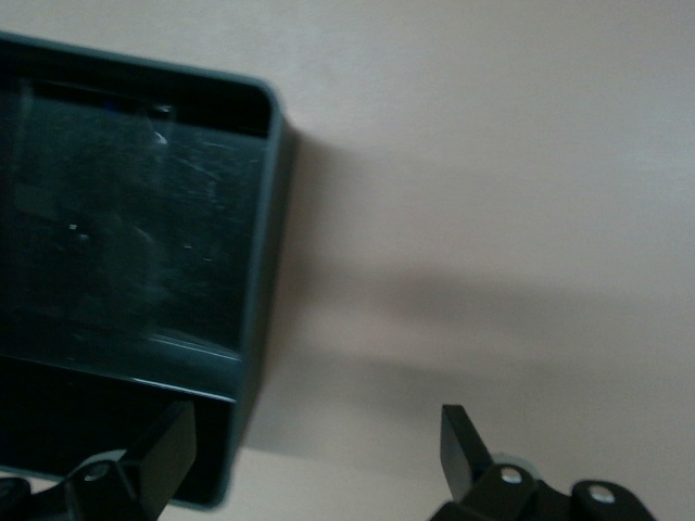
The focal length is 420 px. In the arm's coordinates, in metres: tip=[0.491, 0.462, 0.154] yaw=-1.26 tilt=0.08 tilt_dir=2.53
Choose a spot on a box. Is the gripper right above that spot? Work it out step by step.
Box: at (146, 168)
Spot straight below the gripper: (347, 306)
Offset right in the picture ~ -0.142 m
Offset up in the picture ~ 0.105 m
Picture right, in the arm's axes = (cos(yaw), sin(yaw)) = (cos(-1.26), sin(-1.26)) = (0.306, -0.952)
Picture up, in the arm's axes = (-sin(yaw), cos(yaw)) = (0.952, 0.306)
Move = offset right * picture right + offset up * picture up = -0.142 * (0.306, -0.952) + 0.105 * (0.952, 0.306) = (0.057, 0.167) m
Target = tip + move = (0.491, 0.462) + (0.057, 0.167) = (0.548, 0.629) m
Length of the move = sqrt(0.057**2 + 0.167**2) = 0.176 m
Lined up (within 0.02 m)? 0.176 >= 0.02, so no
